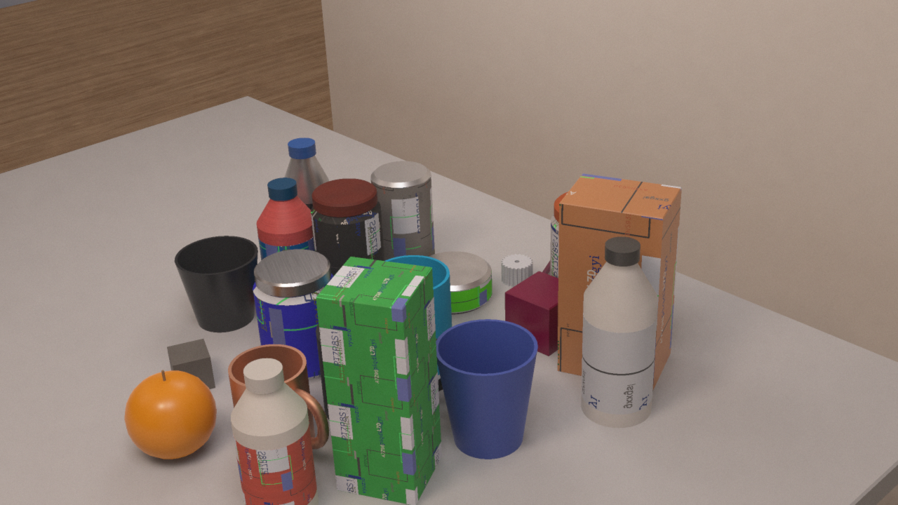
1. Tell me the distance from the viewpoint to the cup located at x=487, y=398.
About 92 centimetres.
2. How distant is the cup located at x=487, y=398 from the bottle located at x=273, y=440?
About 18 centimetres.
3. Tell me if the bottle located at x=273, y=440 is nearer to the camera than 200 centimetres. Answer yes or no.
Yes.
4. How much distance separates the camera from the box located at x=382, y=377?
About 86 centimetres.
